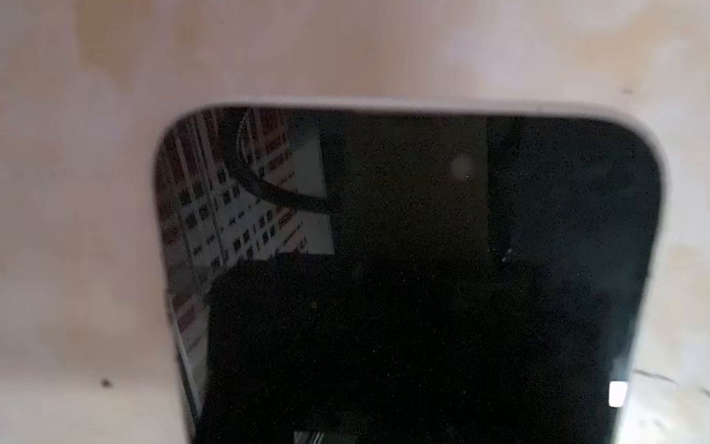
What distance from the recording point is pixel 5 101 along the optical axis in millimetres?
105

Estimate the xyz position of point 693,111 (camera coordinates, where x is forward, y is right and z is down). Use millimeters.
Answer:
(110, 81, -24)

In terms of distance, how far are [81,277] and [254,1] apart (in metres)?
0.068

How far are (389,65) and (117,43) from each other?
0.055m

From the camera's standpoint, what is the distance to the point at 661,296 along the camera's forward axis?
0.388 ft

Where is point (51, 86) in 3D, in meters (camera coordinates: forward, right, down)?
(0.105, -0.061, -0.025)

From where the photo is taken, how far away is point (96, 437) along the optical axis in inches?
4.78

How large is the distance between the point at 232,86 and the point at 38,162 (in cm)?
4.3

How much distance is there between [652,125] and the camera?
11.1 centimetres

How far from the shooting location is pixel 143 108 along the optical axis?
107 mm

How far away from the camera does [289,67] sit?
4.21 inches

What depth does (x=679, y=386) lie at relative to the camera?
0.404 feet

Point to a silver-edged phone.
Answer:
(404, 326)

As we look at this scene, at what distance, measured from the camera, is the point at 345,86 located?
0.355 feet

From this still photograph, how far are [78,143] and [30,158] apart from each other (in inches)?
0.40
